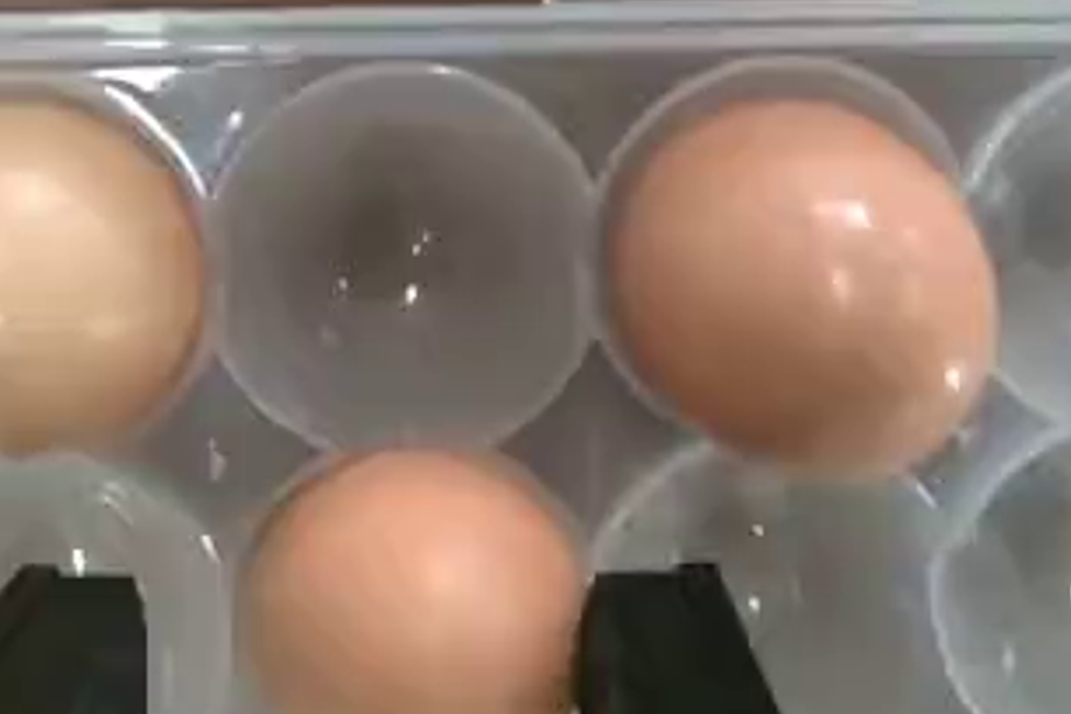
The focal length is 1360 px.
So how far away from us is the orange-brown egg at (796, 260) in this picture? 15.0 cm
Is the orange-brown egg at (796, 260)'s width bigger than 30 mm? yep
